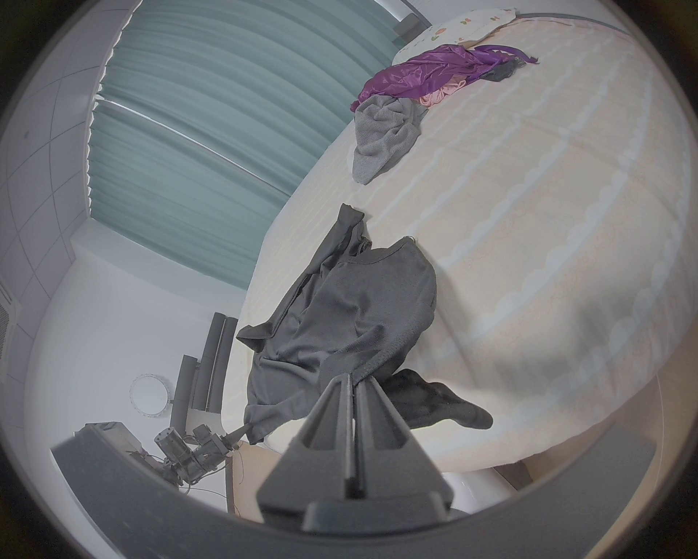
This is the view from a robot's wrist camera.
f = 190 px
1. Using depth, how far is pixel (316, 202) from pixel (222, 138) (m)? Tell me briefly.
Going straight from pixel (316, 202) to pixel (222, 138) covers 1.324 meters.
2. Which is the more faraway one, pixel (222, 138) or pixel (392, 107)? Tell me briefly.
Of pixel (222, 138) and pixel (392, 107), the one with the larger depth is pixel (222, 138).
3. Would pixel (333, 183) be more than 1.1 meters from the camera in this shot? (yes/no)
No
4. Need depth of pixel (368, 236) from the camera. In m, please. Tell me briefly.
The distance between the lens and pixel (368, 236) is 0.314 meters.
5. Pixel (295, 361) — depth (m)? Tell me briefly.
Pixel (295, 361) is at a depth of 0.322 meters.
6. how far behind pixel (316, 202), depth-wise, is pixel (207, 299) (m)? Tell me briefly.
From the viewpoint, pixel (207, 299) is farther than pixel (316, 202) by approximately 1.444 meters.
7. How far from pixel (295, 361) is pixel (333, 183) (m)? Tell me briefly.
Pixel (333, 183) and pixel (295, 361) are 0.544 meters apart.
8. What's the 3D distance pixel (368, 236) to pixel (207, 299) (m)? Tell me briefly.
The straight-line distance between pixel (368, 236) and pixel (207, 299) is 2.605 meters.
